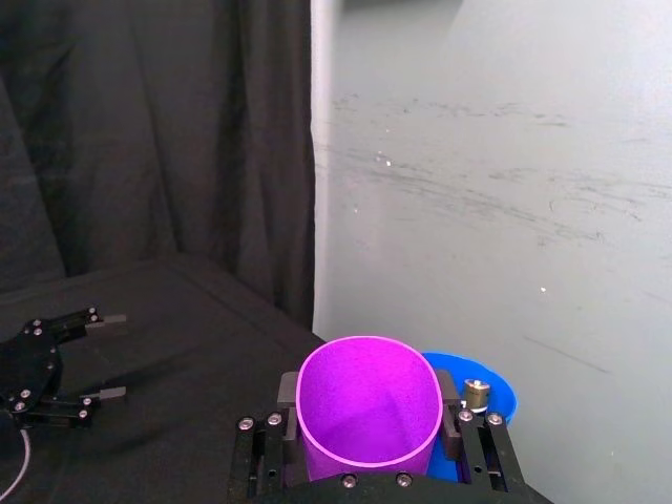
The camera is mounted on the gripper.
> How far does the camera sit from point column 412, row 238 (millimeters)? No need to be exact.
Somewhere near 782 mm.
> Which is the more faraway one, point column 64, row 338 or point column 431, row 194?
Point column 431, row 194, it's more distant.
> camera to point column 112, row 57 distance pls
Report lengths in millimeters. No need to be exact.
Point column 112, row 57 sits about 661 mm away.
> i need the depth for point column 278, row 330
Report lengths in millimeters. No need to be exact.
I'd estimate 587 mm.
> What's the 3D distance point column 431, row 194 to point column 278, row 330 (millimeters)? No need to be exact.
Looks like 353 mm.
